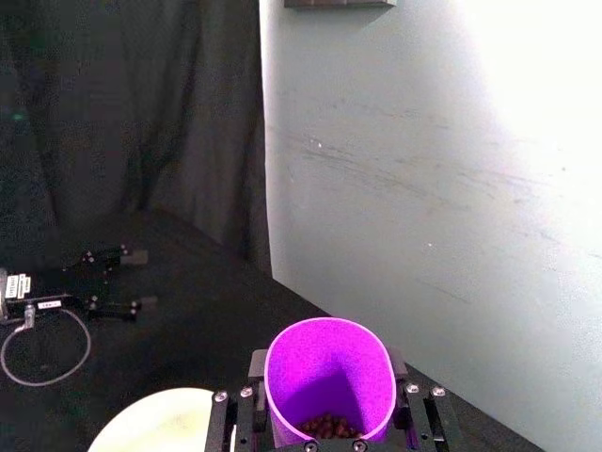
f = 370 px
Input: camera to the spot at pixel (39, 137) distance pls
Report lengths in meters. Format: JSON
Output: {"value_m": 0.723}
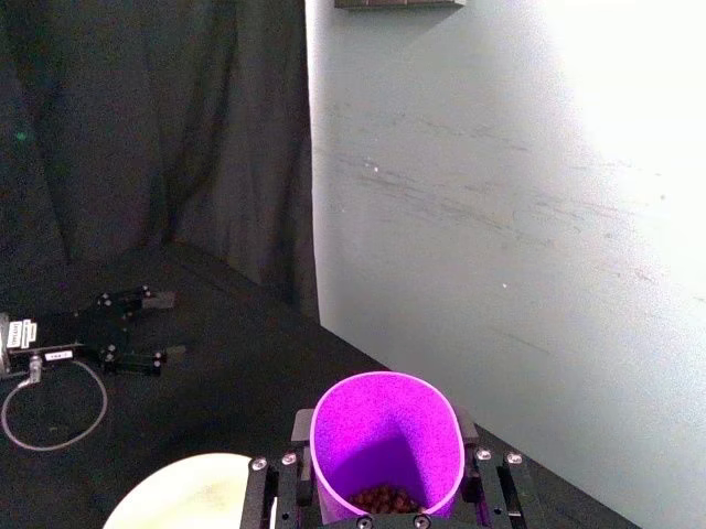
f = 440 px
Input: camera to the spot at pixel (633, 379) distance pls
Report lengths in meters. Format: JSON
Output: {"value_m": 0.648}
